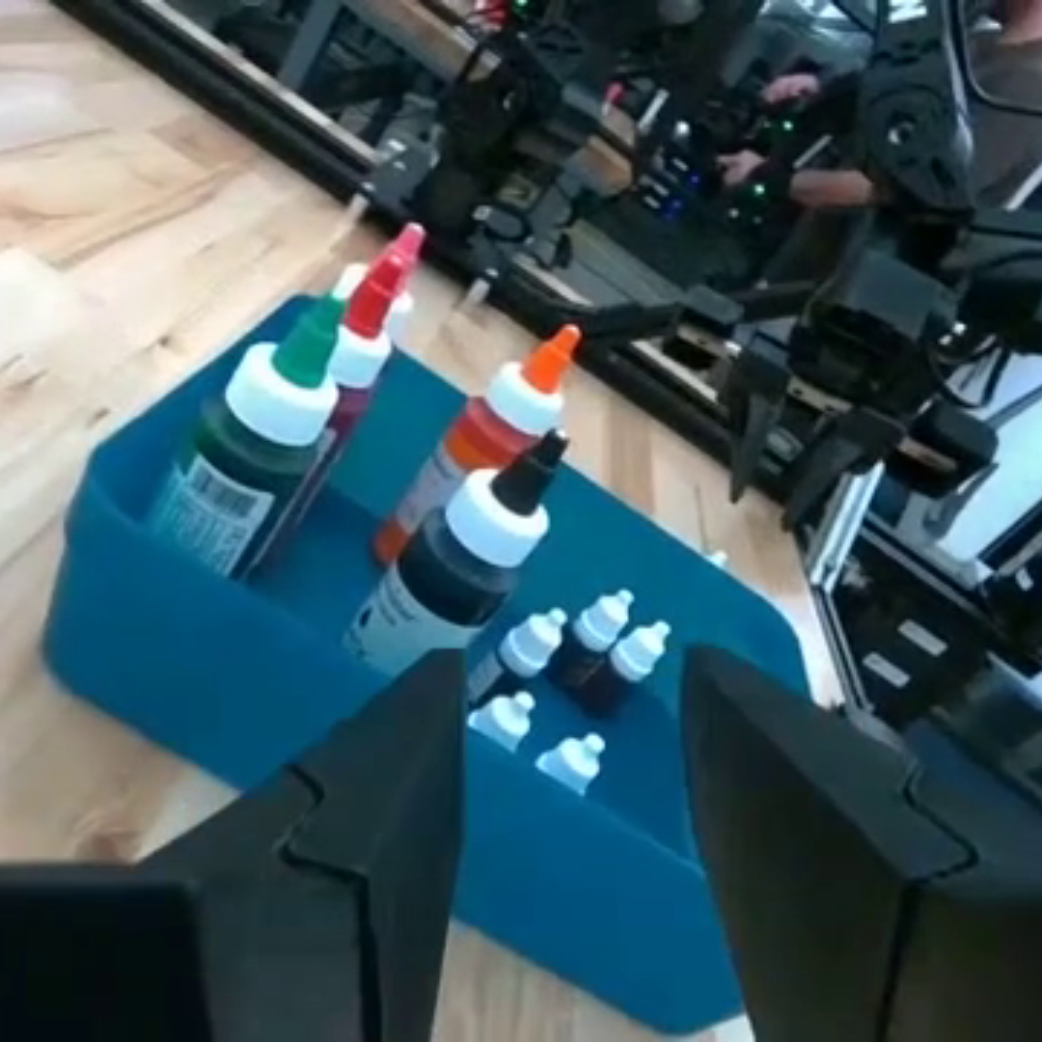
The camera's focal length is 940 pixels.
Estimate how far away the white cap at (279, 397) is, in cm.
25.5
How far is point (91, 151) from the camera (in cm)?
52.9
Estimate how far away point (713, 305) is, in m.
0.523
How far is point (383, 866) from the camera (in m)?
0.065
